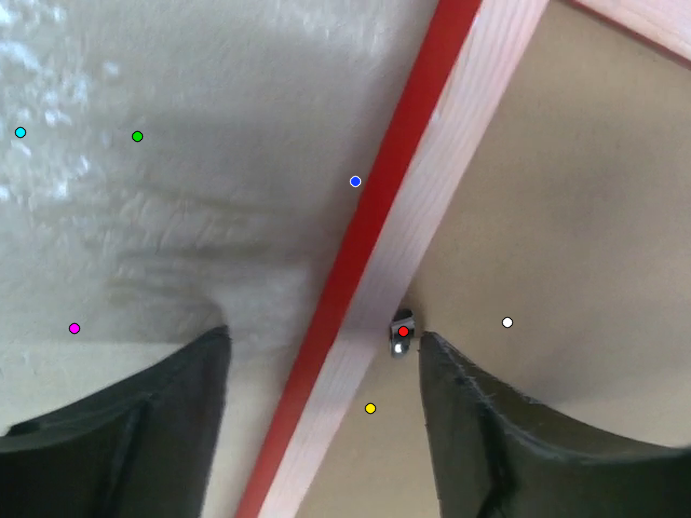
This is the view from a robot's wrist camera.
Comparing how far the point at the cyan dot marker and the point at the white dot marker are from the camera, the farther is the point at the white dot marker.
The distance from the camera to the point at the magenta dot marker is 134 mm.
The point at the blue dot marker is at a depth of 129 mm.
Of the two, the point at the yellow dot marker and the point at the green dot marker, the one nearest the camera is the point at the green dot marker.
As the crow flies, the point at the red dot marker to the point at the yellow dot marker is 41 mm.
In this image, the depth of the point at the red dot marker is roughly 160 mm.
